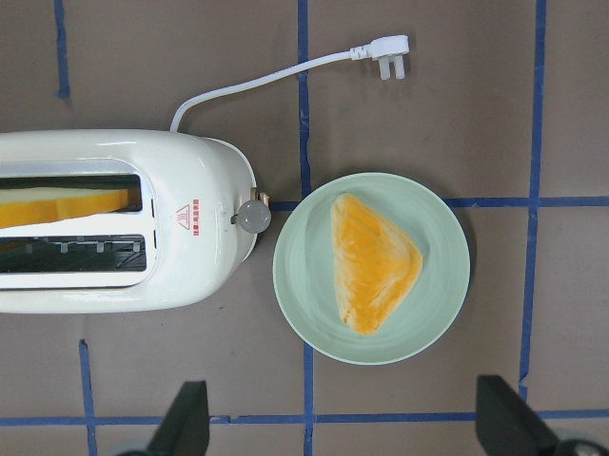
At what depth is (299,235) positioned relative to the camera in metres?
0.456

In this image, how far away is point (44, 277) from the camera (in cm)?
31.0

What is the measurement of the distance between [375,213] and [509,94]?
0.185 metres

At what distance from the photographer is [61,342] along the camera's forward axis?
1.577 feet

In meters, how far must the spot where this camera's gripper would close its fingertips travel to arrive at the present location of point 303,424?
0.372

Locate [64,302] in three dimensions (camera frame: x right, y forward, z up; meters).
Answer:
(-0.173, 0.309, -0.055)

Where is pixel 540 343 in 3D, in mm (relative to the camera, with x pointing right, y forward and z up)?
(252, 481, -130)

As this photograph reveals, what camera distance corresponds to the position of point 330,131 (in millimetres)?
452

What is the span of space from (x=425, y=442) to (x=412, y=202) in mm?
275

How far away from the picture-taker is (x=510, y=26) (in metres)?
0.438

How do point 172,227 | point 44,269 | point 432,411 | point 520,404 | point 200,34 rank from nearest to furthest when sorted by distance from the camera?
point 520,404, point 172,227, point 44,269, point 200,34, point 432,411

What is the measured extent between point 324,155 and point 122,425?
1.236 feet

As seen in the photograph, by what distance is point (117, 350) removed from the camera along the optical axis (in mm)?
482

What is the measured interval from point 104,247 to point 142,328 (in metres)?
0.145

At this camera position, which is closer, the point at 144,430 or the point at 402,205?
the point at 402,205

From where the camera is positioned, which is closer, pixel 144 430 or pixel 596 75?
pixel 596 75

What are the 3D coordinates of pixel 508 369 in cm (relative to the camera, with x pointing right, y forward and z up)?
(22.0, 48.5, -15.9)

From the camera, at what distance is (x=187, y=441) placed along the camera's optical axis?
0.121 meters

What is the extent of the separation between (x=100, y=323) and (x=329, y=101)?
1.123 ft

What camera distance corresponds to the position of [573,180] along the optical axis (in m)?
0.458

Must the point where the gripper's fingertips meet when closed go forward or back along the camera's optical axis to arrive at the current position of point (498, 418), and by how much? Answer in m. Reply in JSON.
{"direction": "back", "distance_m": 0.030}

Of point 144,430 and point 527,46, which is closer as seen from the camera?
point 527,46

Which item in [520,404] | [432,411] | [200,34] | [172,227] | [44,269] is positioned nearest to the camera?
[520,404]

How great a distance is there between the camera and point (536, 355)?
1.585ft

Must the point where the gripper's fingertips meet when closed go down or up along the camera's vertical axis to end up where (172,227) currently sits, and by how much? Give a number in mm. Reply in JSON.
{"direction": "up", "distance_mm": 58}

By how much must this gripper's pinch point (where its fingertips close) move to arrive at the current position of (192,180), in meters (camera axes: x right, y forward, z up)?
(-0.091, 0.140, 0.091)

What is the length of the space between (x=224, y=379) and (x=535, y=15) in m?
0.500
